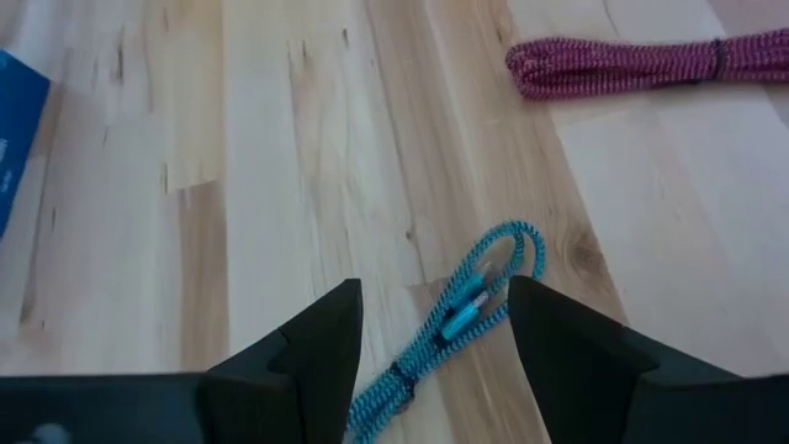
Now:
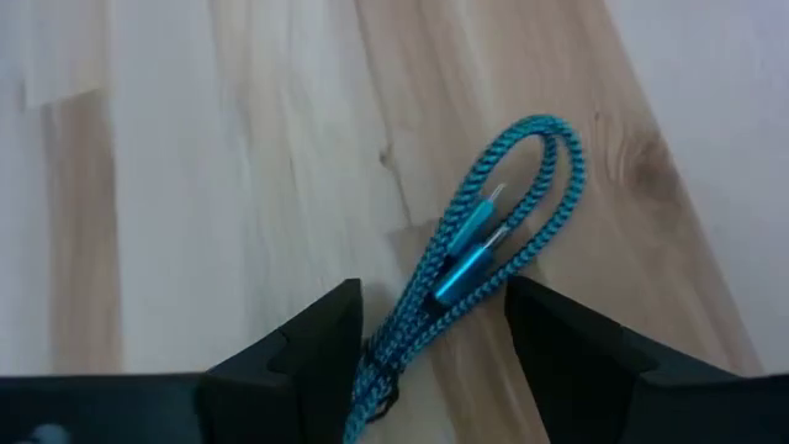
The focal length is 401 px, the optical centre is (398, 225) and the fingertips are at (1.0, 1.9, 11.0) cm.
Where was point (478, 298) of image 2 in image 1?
[471, 339]
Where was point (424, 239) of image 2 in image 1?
[435, 293]
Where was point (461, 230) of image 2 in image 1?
[462, 290]
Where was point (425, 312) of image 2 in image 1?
[435, 344]
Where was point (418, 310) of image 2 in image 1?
[428, 342]
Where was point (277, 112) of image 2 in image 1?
[338, 198]
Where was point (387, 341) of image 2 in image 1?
[409, 361]
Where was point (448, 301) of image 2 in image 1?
[450, 338]
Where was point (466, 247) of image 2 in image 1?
[461, 303]
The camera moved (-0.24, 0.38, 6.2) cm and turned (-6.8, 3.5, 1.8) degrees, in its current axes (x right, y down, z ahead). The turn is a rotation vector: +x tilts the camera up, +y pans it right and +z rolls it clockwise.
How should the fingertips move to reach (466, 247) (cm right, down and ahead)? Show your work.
In image 1: (461, 303)
Lens distortion: small
With the camera's turn undone = (461, 303) rotated by (6.8, -3.5, -1.8) degrees = (437, 253)
Shift in x = 437 − 466 = -29 px
Pixels from centre = 437 − 398 = 39 px
Depth = (focal length × move right − pixels from centre × move ahead) ÷ shift = (401 × (-0.24) − 39 × 6.2) ÷ (-29) = (-96.24 − 241.8) ÷ (-29) = -338.04 ÷ (-29) = 11.7 cm
Right of the camera = (x − centre x) × depth ÷ focal length = (466 − 398) × 11.7 ÷ 401 = 2.0 cm
Down from the camera = (y − centre y) × depth ÷ focal length = (247 − 225) × 11.7 ÷ 401 = 0.6 cm
From the fingertips = (right, down, depth) − fingertips = (2.0, 0.6, 11.7) − (1.0, 1.9, 11.0) = (1.0, -1.3, 0.7) cm
Is that point where the fingertips would close? maybe
